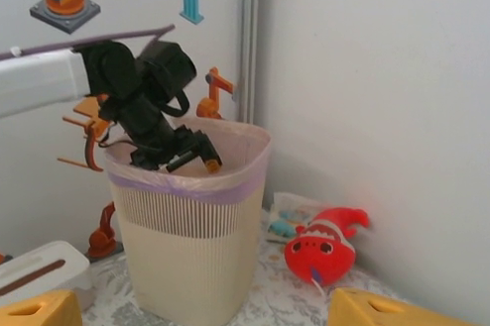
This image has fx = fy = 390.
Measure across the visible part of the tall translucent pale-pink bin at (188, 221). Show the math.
Physical size ≈ 23.2 cm
Edges: (116, 213), (259, 230)
Apparent size = √((259 - 116)² + (230 - 213)²) = 144 px
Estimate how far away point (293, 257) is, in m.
0.75
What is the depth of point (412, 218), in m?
0.73
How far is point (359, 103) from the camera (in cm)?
77.4
